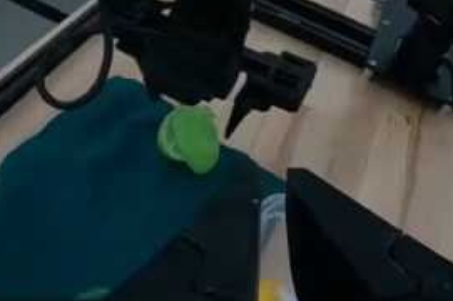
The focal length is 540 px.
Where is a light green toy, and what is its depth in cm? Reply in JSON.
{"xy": [189, 139], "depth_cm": 50.6}
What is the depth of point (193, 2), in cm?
39.3
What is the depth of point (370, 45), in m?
0.727
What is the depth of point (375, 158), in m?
0.597
